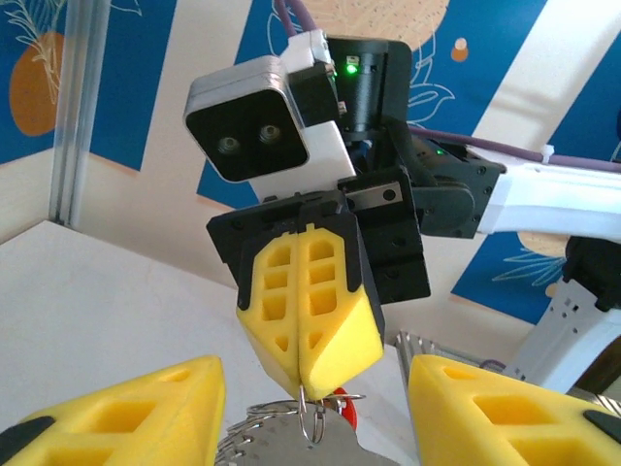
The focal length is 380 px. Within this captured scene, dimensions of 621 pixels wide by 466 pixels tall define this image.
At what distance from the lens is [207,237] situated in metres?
0.76

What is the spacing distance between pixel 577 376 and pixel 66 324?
24.97 inches

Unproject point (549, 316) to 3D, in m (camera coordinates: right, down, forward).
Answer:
(0.264, 0.093, 0.419)

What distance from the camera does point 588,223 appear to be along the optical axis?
0.31 meters

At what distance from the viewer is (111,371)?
1.584 ft

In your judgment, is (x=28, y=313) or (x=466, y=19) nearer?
(x=28, y=313)

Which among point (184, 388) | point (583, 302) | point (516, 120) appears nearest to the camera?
point (184, 388)

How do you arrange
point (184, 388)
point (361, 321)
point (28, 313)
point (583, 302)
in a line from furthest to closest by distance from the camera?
point (28, 313) → point (583, 302) → point (361, 321) → point (184, 388)

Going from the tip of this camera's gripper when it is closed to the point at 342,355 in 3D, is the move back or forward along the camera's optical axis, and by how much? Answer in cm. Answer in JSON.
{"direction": "forward", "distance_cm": 3.8}

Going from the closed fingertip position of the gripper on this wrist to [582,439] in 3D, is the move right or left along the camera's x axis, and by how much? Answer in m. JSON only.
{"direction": "right", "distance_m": 0.039}

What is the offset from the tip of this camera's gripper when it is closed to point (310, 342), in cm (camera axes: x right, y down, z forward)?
(-0.2, 0.3, 3.7)

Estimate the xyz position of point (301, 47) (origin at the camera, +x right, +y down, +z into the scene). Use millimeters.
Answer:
(-4, -74, 152)

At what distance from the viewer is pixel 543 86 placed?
2.021 ft

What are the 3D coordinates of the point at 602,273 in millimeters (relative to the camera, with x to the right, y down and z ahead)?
(282, 40, 366)

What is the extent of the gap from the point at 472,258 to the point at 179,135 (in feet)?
1.96

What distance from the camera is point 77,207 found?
0.74 m

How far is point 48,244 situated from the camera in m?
0.64

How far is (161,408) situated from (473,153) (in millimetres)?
282

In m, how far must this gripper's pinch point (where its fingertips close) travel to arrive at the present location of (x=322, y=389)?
0.04

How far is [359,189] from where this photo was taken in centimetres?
18.5

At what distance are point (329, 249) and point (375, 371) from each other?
0.58 metres

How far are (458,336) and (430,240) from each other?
242mm

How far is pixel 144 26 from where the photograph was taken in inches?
24.10

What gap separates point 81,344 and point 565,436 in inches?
22.44

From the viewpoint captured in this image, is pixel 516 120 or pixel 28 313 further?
pixel 516 120

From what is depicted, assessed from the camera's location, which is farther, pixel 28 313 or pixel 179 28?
pixel 179 28

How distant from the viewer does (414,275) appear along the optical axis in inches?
7.54
